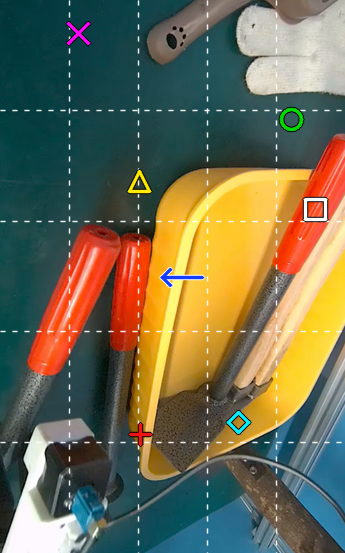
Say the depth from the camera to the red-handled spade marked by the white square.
247 mm
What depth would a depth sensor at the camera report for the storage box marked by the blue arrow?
267 mm
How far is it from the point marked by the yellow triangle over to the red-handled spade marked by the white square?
127 mm
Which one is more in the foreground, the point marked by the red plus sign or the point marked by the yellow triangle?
the point marked by the yellow triangle
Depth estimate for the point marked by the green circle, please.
302 mm
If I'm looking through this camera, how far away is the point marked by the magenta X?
205 mm
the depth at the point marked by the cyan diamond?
438 mm
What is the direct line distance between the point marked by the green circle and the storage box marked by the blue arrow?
182 mm
